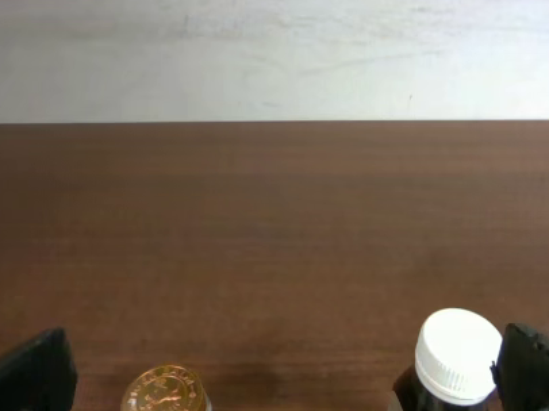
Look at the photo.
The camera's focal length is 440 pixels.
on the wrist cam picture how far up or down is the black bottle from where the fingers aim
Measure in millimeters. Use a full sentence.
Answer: Aligning the fingers with the black bottle, as seen in the wrist camera, takes a vertical move of 59 millimeters down.
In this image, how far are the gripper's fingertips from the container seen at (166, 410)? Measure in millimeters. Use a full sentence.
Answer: The separation between the fingertips and the container seen at (166, 410) measures 136 millimeters.
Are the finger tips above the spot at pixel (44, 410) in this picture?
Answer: Yes.
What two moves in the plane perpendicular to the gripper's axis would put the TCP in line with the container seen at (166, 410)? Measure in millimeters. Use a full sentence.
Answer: The in-plane displacement from the gripper axis to the container seen at (166, 410) amounts to 56 millimeters left and 105 millimeters down.
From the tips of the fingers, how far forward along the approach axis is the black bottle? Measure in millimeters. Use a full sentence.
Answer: Along the gripper's pointing direction, the black bottle lies ahead of the fingertips by 39 millimeters.
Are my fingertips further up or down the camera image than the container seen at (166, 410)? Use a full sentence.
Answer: In the camera image, the fingertips appear further up.
